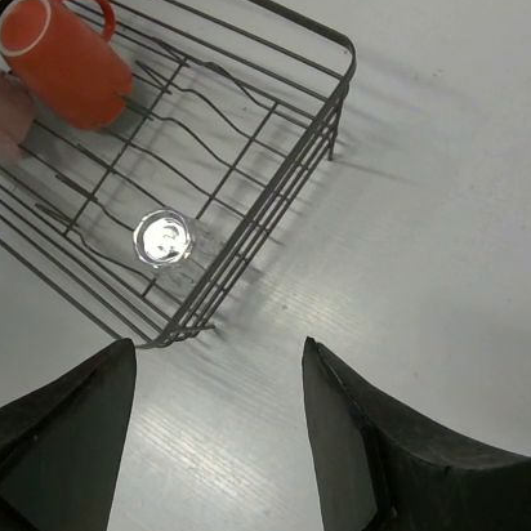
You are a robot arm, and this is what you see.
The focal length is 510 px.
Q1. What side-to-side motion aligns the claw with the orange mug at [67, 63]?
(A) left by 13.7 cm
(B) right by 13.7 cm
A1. (A) left by 13.7 cm

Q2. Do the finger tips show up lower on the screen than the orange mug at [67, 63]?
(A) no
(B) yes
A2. (B) yes

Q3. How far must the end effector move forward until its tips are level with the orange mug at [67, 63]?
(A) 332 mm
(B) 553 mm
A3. (A) 332 mm

